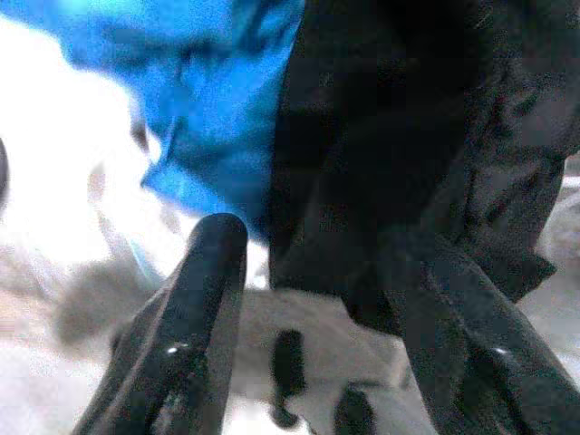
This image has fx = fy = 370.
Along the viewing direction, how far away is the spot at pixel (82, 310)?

63.6 centimetres

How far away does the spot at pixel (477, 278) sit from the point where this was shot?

6.9 centimetres

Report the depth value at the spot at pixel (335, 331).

78.7 centimetres

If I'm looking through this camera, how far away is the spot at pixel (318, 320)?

77.5 centimetres

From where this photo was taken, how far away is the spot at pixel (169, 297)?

6.3 centimetres

